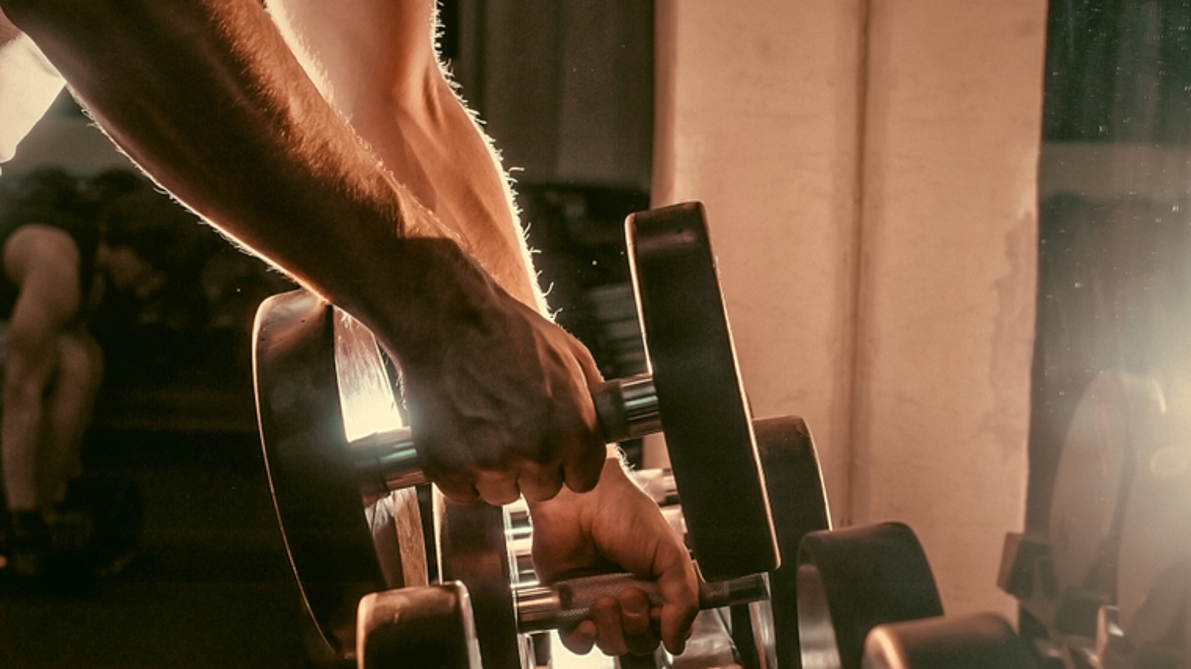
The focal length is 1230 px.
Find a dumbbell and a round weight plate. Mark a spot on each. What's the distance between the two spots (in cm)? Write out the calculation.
Dumbbell: at (626, 411), depth ~ 59.7 cm
Round weight plate: at (701, 392), depth ~ 57.0 cm
Difference in the image plane ~ 3.6 cm
Depth difference = 59.7 - 57.0 = 2.7 cm
Distance = sqrt(difference in the image plane**2 + depth difference**2) = sqrt(3.6**2 + 2.7**2) = 4.5 cm
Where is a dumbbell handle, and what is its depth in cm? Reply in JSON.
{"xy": [611, 415], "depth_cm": 60.2}
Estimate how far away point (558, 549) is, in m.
0.813
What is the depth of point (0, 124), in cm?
78.9
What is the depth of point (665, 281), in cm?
57.3
